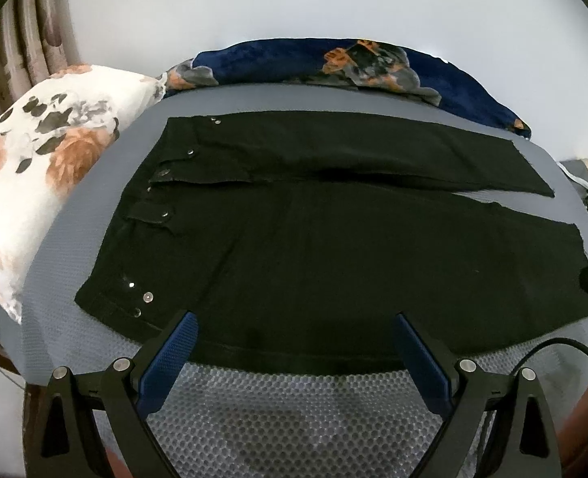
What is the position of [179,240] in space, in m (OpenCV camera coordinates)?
(-0.107, 0.001, 0.219)

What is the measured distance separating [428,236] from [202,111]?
1.411ft

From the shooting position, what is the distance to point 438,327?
16.9 cm

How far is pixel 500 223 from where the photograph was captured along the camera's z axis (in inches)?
8.99

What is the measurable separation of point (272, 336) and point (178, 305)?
0.080 m

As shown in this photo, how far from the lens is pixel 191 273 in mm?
200

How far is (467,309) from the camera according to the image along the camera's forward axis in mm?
176

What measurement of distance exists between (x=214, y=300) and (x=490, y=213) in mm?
320

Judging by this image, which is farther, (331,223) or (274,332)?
(331,223)

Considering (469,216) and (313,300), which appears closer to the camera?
(313,300)

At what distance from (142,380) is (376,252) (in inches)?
7.75

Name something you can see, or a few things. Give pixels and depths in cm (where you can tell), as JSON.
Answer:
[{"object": "flowered pillow", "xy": [41, 161]}, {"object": "curtain", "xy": [21, 40]}, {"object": "grey bed", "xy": [293, 421], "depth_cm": 13.3}, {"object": "waist buttons", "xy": [147, 297], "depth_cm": 18.3}]

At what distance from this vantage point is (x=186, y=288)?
0.628ft

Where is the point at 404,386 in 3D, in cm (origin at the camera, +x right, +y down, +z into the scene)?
(7.9, 10.5, 14.3)

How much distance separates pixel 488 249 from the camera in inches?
8.26

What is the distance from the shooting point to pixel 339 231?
0.740 feet

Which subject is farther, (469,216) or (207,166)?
(207,166)

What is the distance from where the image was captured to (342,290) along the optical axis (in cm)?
19.2
